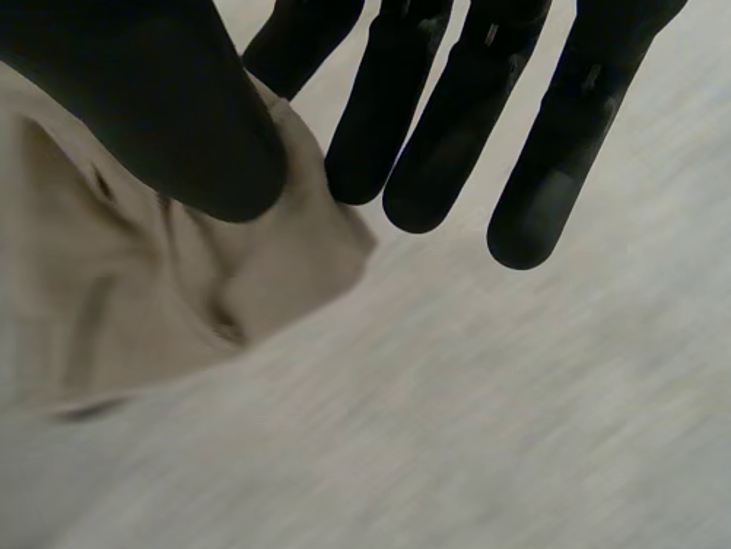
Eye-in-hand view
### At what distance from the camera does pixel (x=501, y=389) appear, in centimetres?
55.0 centimeters

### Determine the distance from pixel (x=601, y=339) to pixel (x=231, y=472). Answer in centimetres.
37.0 centimeters

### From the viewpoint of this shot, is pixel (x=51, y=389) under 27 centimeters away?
no

